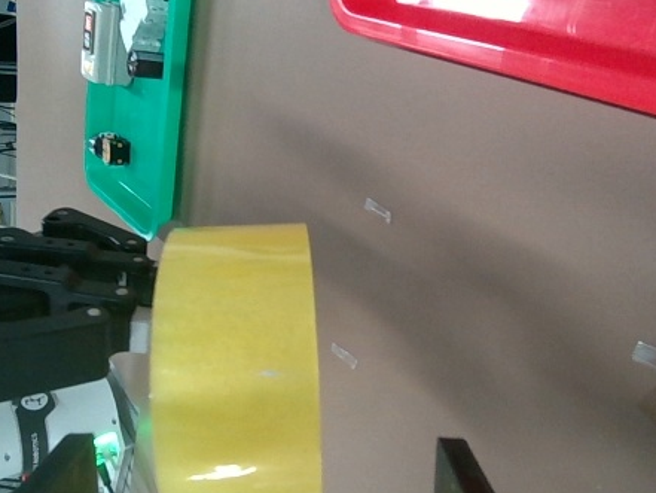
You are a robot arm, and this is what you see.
Prompt: Which of these two is further from the camera: point (625, 323), point (207, 200)?
a: point (625, 323) b: point (207, 200)
Response: b

Prompt: Where along the depth axis is point (30, 387), counting from the camera?
a: 70 centimeters b: 49 centimeters c: 34 centimeters d: 24 centimeters
Response: d

Prompt: Who's closer to the camera, point (366, 350) or point (561, 221)?
a: point (561, 221) b: point (366, 350)
Response: a

Prompt: dist point (613, 203) to point (561, 221)?
a: 2 centimeters b: 6 centimeters c: 11 centimeters d: 3 centimeters
Response: d

Prompt: Taking 70 centimeters as the threshold, is point (613, 203) beyond it from the camera?
a: No b: Yes
Response: a

